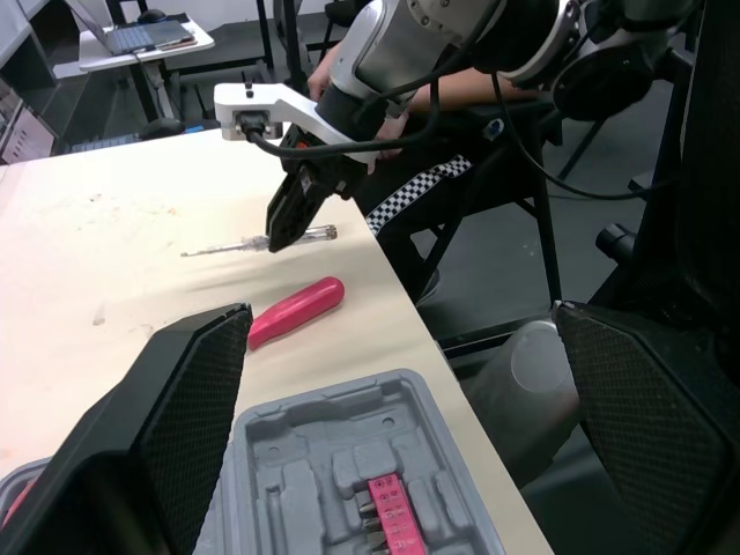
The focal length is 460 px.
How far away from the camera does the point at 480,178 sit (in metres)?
0.929

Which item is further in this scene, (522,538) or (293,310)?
(293,310)

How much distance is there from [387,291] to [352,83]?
0.161 m

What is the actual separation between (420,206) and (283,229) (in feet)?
1.871

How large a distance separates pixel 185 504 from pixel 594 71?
0.323 meters

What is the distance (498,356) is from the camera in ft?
1.419

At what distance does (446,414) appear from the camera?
28.8 centimetres

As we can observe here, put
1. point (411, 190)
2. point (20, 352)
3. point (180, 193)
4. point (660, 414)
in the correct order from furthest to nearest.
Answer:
point (411, 190)
point (180, 193)
point (20, 352)
point (660, 414)

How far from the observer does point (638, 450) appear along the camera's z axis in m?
0.073

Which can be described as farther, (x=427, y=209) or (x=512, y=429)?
(x=427, y=209)

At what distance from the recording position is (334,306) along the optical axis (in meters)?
0.367

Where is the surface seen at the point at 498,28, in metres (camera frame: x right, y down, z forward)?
(0.080, -0.154, 0.282)

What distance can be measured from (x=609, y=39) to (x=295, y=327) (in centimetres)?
28.5

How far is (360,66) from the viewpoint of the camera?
0.305 metres

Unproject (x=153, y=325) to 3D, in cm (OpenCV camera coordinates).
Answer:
(-17.3, 3.9, 36.5)

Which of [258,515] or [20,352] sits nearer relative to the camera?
[258,515]

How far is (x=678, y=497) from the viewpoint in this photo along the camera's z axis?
6.5cm

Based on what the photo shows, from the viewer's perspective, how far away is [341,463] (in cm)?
24.8

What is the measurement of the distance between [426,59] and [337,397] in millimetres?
224

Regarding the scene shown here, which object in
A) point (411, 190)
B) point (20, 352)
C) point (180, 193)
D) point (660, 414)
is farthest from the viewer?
point (411, 190)

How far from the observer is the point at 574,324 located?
9.5cm

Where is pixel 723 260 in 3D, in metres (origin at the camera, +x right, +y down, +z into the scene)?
(0.181, -0.008, 0.232)

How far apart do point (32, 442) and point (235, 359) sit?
0.953ft
